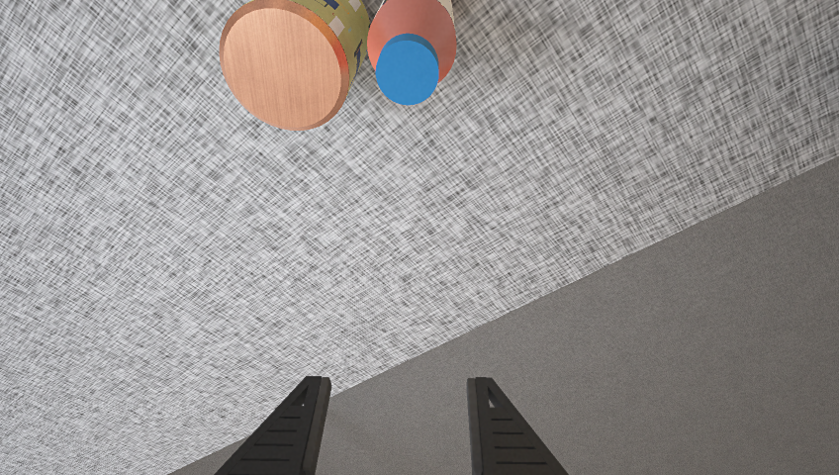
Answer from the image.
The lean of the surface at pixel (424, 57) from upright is 90 degrees.
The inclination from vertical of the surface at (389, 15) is 22 degrees.
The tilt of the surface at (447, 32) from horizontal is 69 degrees.
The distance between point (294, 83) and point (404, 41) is 3.3 in.
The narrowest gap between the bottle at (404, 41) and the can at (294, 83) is 0.5 in.
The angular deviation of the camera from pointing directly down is 39 degrees.
